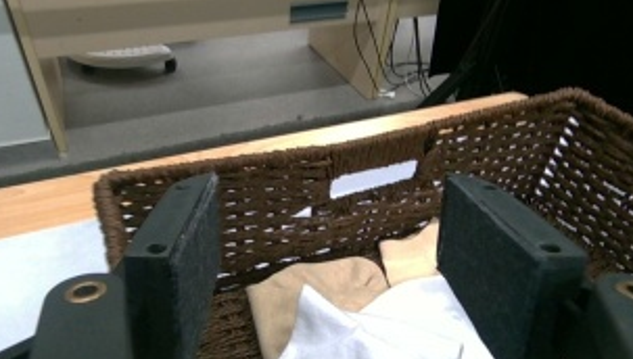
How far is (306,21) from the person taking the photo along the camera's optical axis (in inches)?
61.75

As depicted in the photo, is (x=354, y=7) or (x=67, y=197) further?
(x=354, y=7)

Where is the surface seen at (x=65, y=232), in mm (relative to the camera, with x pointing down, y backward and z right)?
(46, -370, -214)

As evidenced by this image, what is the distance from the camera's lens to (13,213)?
39.6cm

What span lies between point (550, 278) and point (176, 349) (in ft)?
0.20

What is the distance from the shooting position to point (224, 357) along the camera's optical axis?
0.962ft

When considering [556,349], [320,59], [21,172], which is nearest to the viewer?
[556,349]

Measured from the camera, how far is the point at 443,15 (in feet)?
5.14

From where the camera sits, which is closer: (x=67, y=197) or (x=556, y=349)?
(x=556, y=349)

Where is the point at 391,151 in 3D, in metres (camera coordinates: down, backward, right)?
(-0.020, -0.335, 0.054)

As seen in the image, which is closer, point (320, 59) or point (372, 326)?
point (372, 326)

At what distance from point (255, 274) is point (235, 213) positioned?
2.57 inches

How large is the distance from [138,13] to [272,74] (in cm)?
74.7

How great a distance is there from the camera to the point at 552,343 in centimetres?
7.6

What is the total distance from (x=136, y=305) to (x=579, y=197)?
42.0cm

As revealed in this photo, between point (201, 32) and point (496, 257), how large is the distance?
1476 millimetres

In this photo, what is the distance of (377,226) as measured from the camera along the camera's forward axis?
1.225 ft

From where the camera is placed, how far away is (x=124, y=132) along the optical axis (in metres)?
1.55

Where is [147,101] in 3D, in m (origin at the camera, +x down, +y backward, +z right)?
(-0.304, -1.715, -0.658)

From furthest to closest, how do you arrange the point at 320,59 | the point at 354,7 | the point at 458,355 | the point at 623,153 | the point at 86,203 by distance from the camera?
the point at 320,59 → the point at 354,7 → the point at 86,203 → the point at 623,153 → the point at 458,355

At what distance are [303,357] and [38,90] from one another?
1351 mm

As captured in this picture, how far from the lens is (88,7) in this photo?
1.23m

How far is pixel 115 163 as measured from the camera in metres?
1.41
